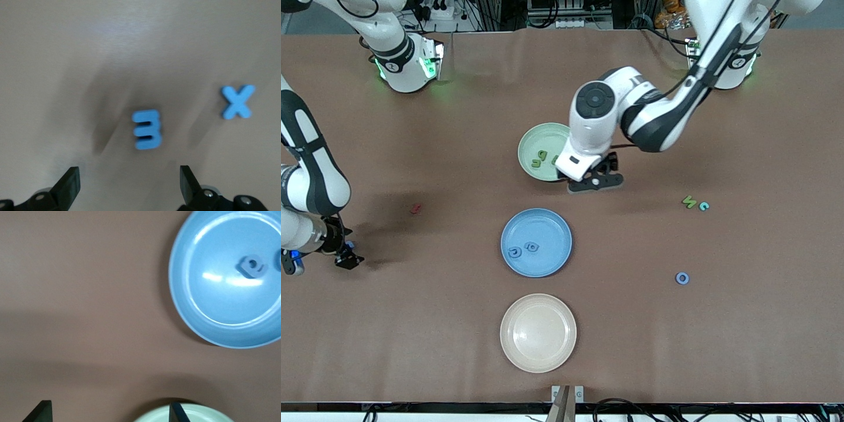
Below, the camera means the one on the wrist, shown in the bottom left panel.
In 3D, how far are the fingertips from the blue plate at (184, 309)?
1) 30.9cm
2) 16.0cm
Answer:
2)
